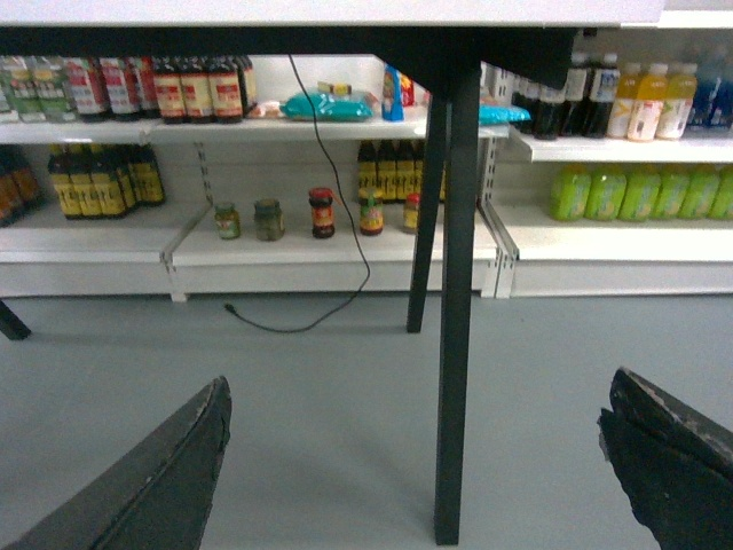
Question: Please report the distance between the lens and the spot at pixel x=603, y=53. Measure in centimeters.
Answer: Close to 134.2 centimeters.

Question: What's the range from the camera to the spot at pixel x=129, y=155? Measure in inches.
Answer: About 58.1 inches from the camera.

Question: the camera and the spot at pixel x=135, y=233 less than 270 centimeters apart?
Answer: yes

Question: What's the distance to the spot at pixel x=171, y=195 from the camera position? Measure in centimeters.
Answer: The spot at pixel x=171, y=195 sits about 159.7 centimeters away.

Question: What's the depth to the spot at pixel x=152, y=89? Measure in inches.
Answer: I'd estimate 49.0 inches.

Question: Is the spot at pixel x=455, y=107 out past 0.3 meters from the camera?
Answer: yes

